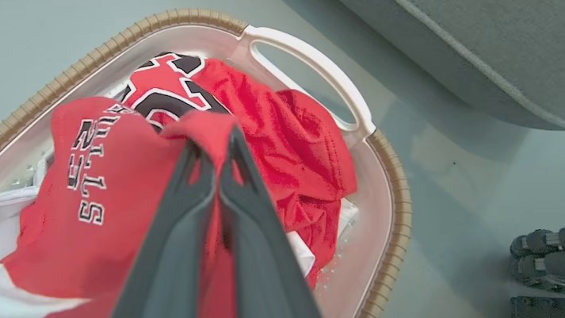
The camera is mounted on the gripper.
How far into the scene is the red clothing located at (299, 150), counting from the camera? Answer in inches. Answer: 11.3 inches
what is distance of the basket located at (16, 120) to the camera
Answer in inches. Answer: 7.7 inches
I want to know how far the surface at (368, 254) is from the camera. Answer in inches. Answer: 11.1 inches
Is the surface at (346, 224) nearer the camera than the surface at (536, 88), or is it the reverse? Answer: The surface at (346, 224)
